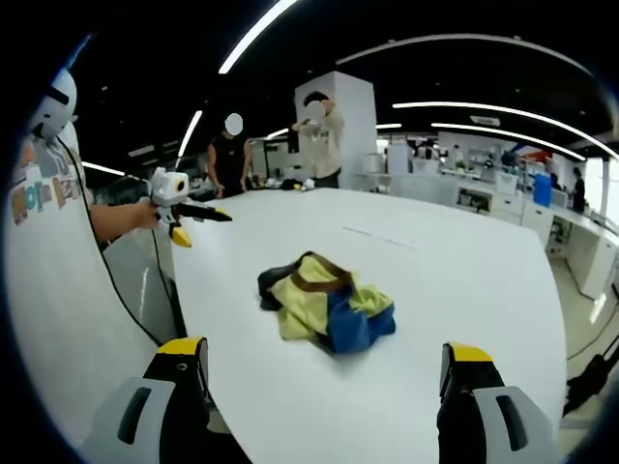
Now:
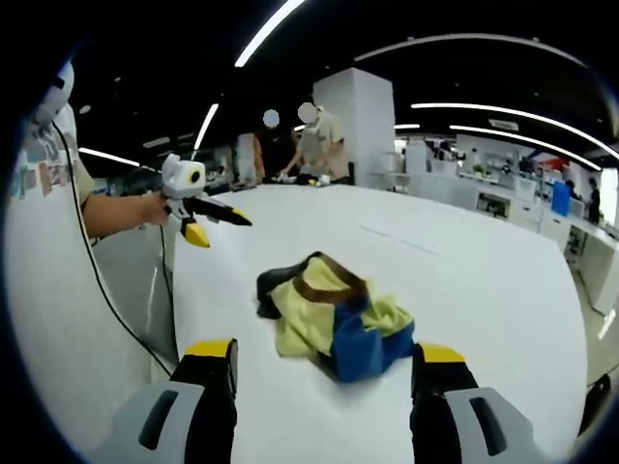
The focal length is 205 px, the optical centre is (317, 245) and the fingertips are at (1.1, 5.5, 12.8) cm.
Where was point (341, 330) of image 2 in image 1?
[333, 313]
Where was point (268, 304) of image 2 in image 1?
[269, 298]
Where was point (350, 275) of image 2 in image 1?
[338, 269]
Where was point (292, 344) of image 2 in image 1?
[293, 329]
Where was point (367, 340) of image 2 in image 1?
[354, 320]
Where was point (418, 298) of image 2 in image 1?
[401, 289]
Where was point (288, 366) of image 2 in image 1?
[291, 348]
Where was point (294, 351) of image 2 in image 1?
[295, 334]
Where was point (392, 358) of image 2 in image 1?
[376, 334]
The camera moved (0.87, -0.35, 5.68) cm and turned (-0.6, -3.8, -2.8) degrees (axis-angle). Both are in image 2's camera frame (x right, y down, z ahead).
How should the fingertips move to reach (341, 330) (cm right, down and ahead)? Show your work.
Same point in image 1: (333, 313)
Lens distortion: too large to triangulate
Estimated depth ≈ 21.5 cm
Right of the camera ≈ 2.7 cm
Down from the camera ≈ 9.5 cm
Offset = (right, down, depth) - fingertips = (2.7, 9.5, 21.5) - (1.1, 5.5, 12.8) = (1.6, 4.0, 8.7) cm
Would closing now pinch that exact spot? no
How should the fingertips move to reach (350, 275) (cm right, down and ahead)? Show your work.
Same point in image 1: (338, 269)
Lens distortion: small
Without the rotation = (338, 269) rotated by (0.6, 3.8, 2.8) degrees = (351, 268)
Parallax in y = 268 - 275 = -7 px, too small to triangulate
Estimated depth ≈ 28.2 cm
Right of the camera = (x - centre x) * depth / focal length = (350 - 317) * 28.2 / 205 = 4.5 cm
Down from the camera = (y - centre y) * depth / focal length = (275 - 245) * 28.2 / 205 = 4.1 cm
Offset = (right, down, depth) - fingertips = (4.5, 4.1, 28.2) - (1.1, 5.5, 12.8) = (3.4, -1.4, 15.4) cm
Would closing now pinch that exact spot? no
